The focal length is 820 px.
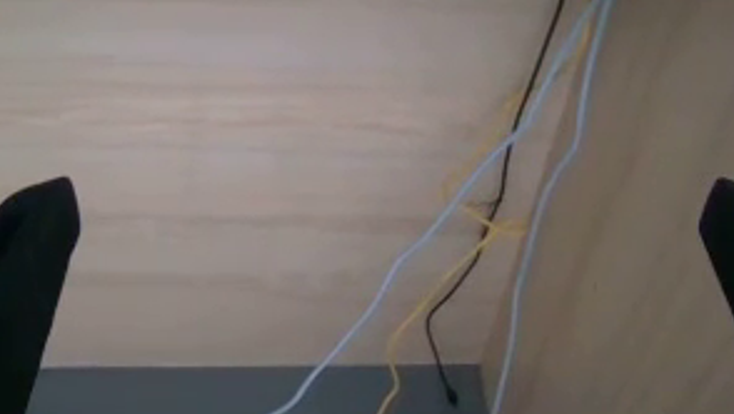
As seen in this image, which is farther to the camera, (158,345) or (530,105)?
(158,345)

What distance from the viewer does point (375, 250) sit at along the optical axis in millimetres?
1075

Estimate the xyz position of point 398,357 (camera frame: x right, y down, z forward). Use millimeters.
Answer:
(46, 229, 1226)

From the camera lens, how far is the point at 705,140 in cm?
65.1

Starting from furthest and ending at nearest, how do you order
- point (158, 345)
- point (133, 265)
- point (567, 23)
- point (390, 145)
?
point (158, 345) → point (133, 265) → point (390, 145) → point (567, 23)

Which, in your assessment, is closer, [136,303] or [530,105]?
[530,105]

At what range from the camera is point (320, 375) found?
121.0 cm

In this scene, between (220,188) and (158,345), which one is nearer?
(220,188)

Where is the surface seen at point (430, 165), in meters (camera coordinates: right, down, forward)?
(0.075, -0.047, 0.979)

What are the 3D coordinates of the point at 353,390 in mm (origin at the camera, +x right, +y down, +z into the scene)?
(-21, 273, 1199)

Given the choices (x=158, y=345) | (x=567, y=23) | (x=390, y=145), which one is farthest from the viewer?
(x=158, y=345)

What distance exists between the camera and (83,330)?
3.774ft

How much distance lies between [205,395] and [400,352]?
29.3 cm

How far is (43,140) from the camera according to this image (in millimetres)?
909

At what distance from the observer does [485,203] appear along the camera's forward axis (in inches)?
39.96

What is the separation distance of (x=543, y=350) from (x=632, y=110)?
339mm

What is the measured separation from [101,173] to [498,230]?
489 mm

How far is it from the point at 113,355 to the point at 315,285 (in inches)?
13.20

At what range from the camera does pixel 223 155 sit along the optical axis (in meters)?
0.944

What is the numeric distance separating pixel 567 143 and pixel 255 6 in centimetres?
36.7

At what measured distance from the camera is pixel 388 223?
1043 millimetres

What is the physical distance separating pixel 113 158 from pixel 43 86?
0.382ft

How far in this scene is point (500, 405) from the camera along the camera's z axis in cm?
114.1
